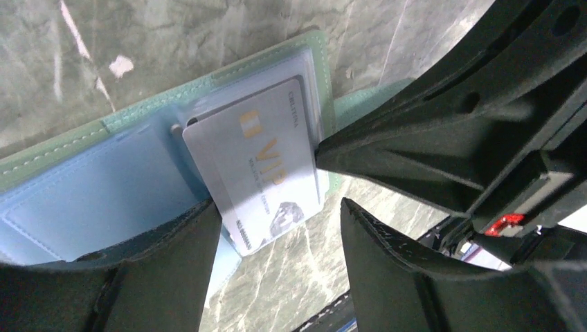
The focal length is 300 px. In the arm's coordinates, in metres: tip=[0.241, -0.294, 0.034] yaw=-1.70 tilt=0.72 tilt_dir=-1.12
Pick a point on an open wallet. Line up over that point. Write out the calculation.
Open wallet: at (83, 187)
Going straight down, the gripper lands at: (272, 195)
Error right in the image ≈ -0.076 m
Error up in the image ≈ 0.024 m
Image right, in the arm's axes = (cos(yaw), sin(yaw)) = (cos(-1.70), sin(-1.70)) = (-0.129, -0.992)
Image up, in the arm's axes = (-sin(yaw), cos(yaw)) = (0.992, -0.129)
Move = error right · image right + error up · image up = -0.076 · (-0.129, -0.992) + 0.024 · (0.992, -0.129) = (0.034, 0.072) m
New position = tip + move = (0.241, -0.294) + (0.034, 0.072) = (0.275, -0.222) m
Distance to move = √(0.034² + 0.072²) = 0.080 m
Already lined up (within 0.02 m)? 0.080 ≥ 0.02, so no
